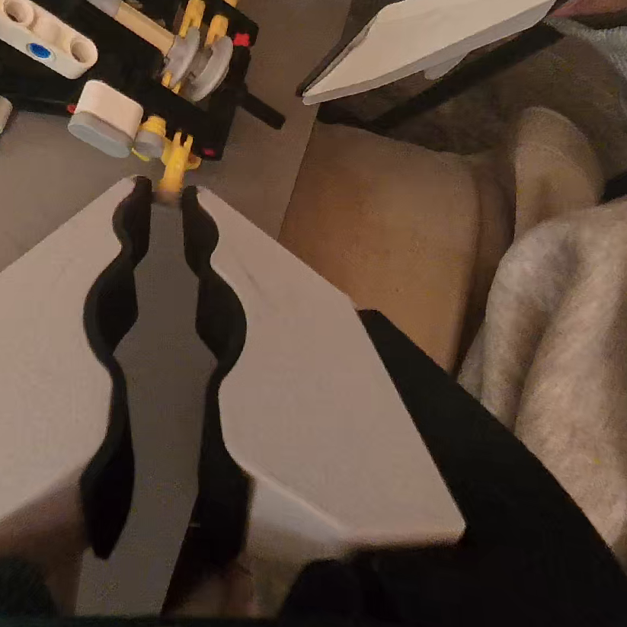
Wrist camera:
1. Distance between the spot at [327, 39] and the spot at [603, 82] please
Answer in centimeters. Just the number.
124.8
2. the spot at [327, 39] vs the spot at [180, 116], which is further away
spot at [327, 39]
3. what's the real distance the spot at [25, 196] to the spot at [443, 607]
Answer in centimeters. Just the number.
13.6
4. Camera-wise, the spot at [443, 607] or the spot at [25, 196], which is closer?
spot at [443, 607]
5. Depth to the spot at [603, 82], please. Answer in centimeters. Just the number.
129.1
